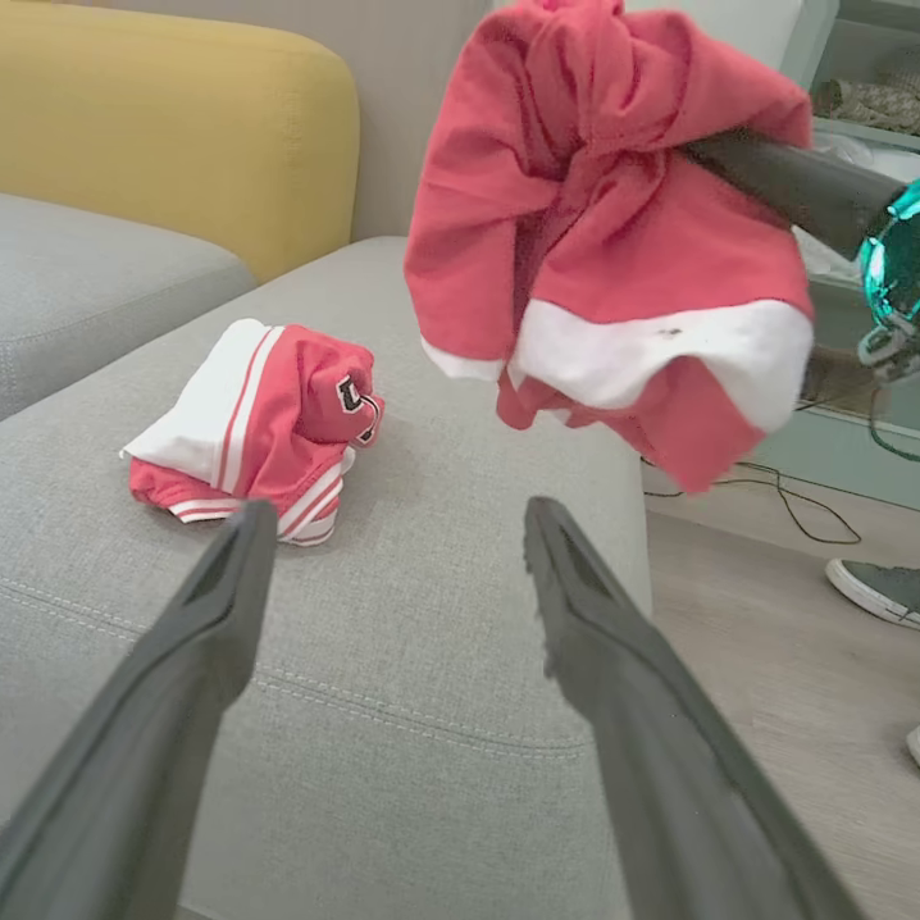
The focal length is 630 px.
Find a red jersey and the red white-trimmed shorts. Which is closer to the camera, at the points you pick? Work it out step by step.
Red jersey: at (267, 423), depth: about 37.8 cm
Red white-trimmed shorts: at (614, 255), depth: about 20.7 cm
Compare the depths: 20.7 < 37.8
Closer: red white-trimmed shorts
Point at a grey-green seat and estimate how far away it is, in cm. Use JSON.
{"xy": [368, 666], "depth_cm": 35.1}
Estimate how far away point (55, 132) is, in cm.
114.3
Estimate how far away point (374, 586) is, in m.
0.384
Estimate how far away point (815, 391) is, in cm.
134.0
